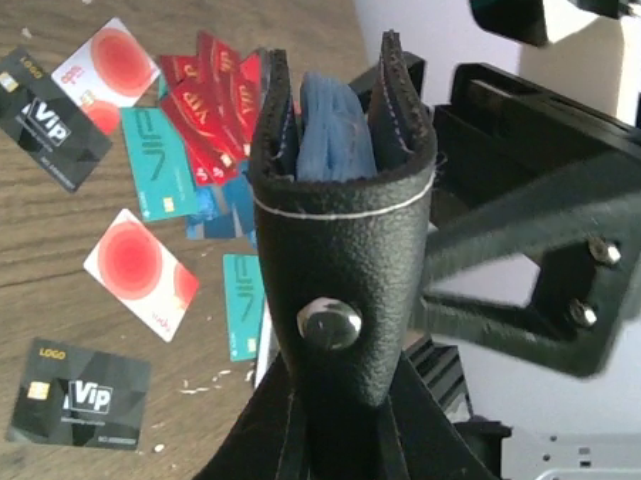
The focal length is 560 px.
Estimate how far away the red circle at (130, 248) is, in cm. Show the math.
True size ≈ 5.3 cm
Edge pixels: (130, 222), (130, 298)
Apparent size = 298 − 222 = 76 px
Depth = focal length × true size / apparent size = 560 × 5.3 / 76 = 39.1 cm
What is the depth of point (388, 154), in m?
0.077
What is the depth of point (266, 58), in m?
0.588
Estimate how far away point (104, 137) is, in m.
0.388
